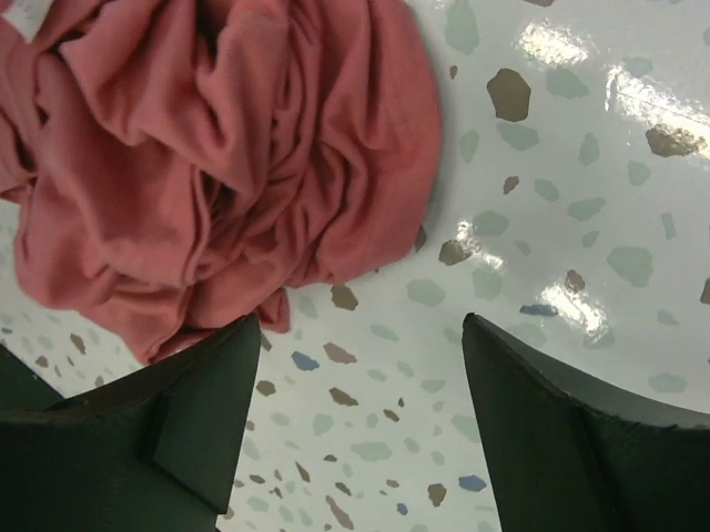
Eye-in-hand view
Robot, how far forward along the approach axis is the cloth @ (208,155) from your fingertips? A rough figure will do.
5 cm
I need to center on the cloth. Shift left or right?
left
